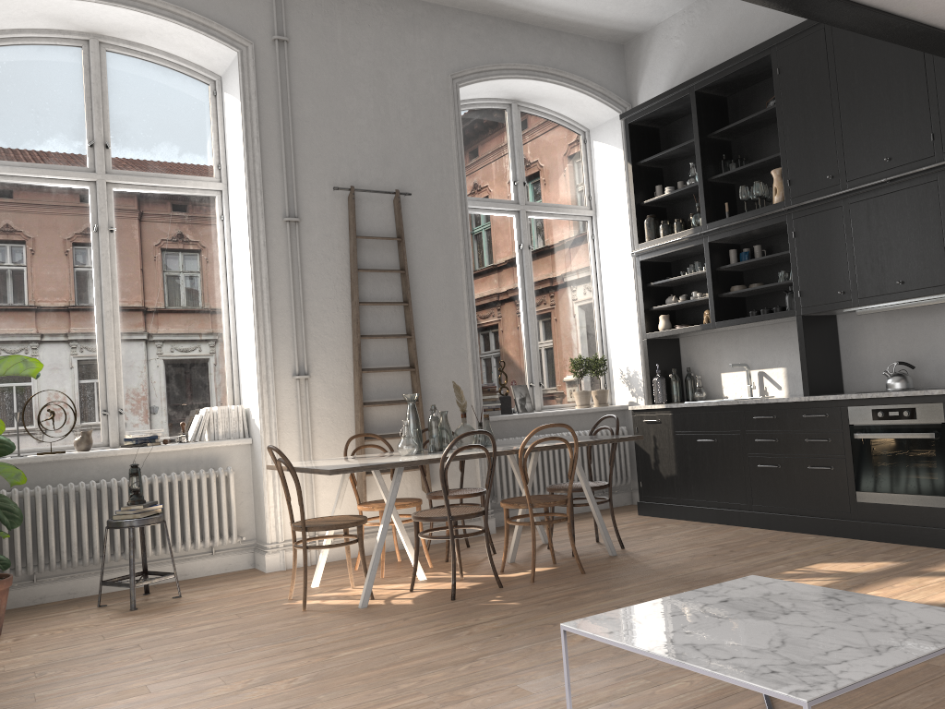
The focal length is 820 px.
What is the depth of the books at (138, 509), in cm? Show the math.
Opposite edges: (114, 514), (163, 507)
Physical size ≈ 31.0 cm
Size in the image = sqrt((163 - 114)^2 + (514 - 507)^2) = 49 px
Depth = focal length * physical size / size in the image = 820 * 31.0 / 49 = 518.8 cm
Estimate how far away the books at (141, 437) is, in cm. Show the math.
Opposite edges: (123, 439), (158, 435)
Physical size ≈ 24.6 cm
Size in the image = sqrt((158 - 123)^2 + (439 - 435)^2) = 35 px
Depth = focal length * physical size / size in the image = 820 * 24.6 / 35 = 576.3 cm
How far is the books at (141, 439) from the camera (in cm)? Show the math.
Opposite edges: (124, 441), (158, 438)
Physical size ≈ 24.1 cm
Size in the image = sqrt((158 - 124)^2 + (441 - 438)^2) = 34 px
Depth = focal length * physical size / size in the image = 820 * 24.1 / 34 = 581.2 cm
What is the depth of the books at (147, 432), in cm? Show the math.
Opposite edges: (124, 433), (164, 432)
Physical size ≈ 27.4 cm
Size in the image = sqrt((164 - 124)^2 + (433 - 432)^2) = 40 px
Depth = focal length * physical size / size in the image = 820 * 27.4 / 40 = 561.7 cm
